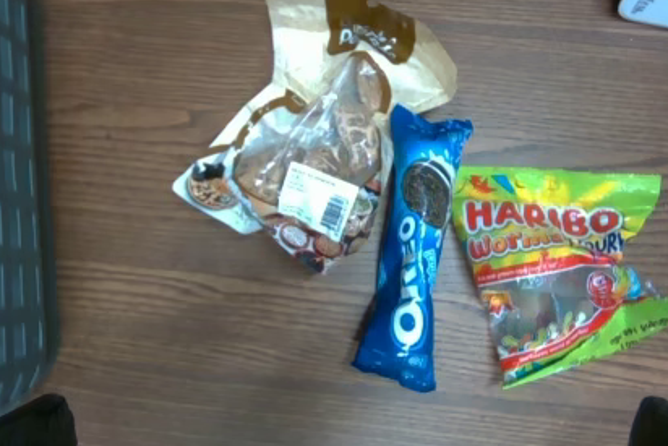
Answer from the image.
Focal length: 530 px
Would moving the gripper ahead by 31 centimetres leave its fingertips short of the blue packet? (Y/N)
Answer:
N
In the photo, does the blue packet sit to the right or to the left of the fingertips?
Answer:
right
